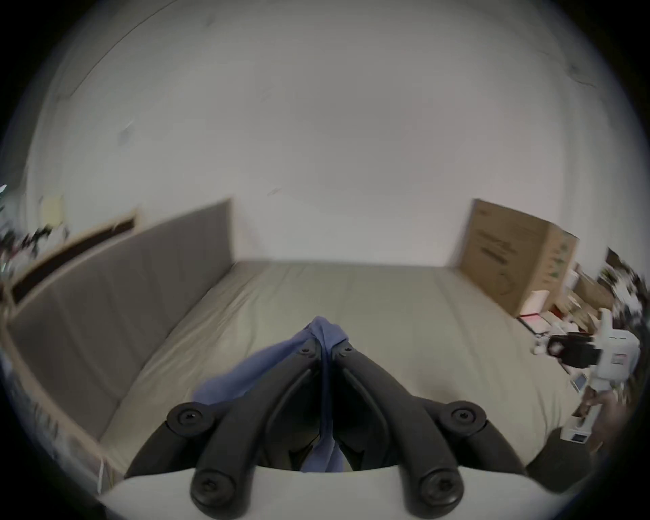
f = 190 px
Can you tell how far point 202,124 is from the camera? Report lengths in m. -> That's 0.803 metres.
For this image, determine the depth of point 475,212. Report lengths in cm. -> Somewhere near 99.1 centimetres.
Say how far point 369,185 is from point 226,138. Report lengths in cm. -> My estimate is 85.7 centimetres.
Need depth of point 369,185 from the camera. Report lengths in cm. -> It's roughly 98.3 centimetres from the lens.
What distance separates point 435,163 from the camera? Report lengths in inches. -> The depth is 36.0 inches.
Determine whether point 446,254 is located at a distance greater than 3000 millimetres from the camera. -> no
